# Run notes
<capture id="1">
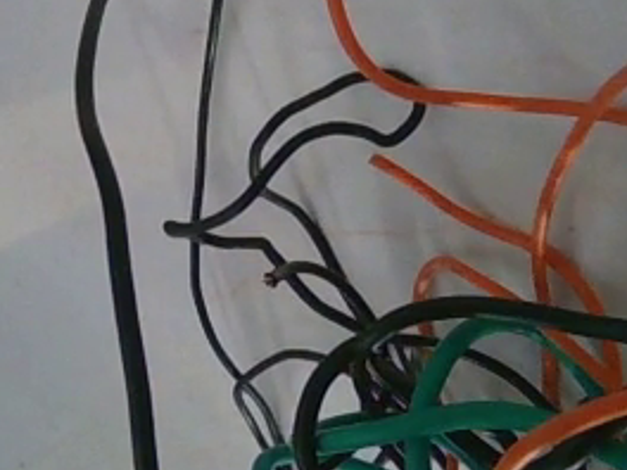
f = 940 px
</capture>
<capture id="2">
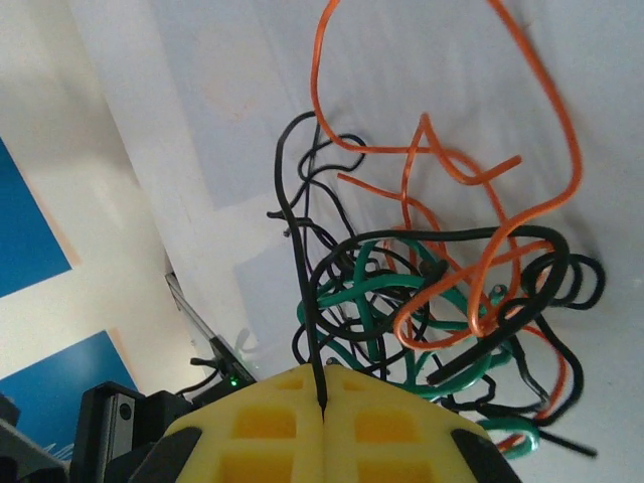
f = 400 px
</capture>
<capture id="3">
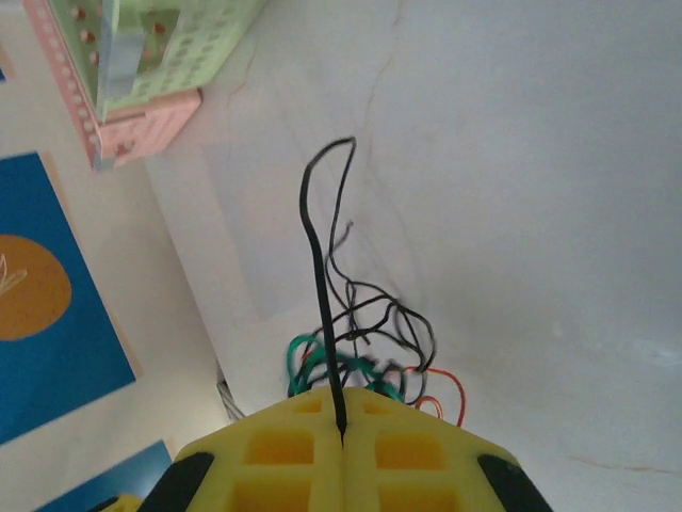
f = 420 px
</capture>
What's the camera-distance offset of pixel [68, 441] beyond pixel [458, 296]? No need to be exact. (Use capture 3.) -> 51 cm.
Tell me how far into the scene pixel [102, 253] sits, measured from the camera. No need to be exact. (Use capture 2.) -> 64 cm.
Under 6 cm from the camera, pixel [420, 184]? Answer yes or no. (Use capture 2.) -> No.
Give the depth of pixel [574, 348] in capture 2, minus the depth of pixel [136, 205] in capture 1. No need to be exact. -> -11 cm.
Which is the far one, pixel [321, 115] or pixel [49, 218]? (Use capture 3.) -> Pixel [49, 218].
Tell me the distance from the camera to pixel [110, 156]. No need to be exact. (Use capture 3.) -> 35 cm.
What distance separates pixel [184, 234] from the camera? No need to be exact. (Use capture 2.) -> 45 cm.
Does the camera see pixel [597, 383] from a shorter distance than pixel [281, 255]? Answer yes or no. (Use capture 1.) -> Yes.
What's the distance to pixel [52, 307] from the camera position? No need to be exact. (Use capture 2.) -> 62 cm.
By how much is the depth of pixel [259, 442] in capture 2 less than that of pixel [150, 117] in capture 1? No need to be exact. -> 13 cm.
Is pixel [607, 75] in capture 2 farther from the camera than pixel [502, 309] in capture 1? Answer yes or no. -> No.
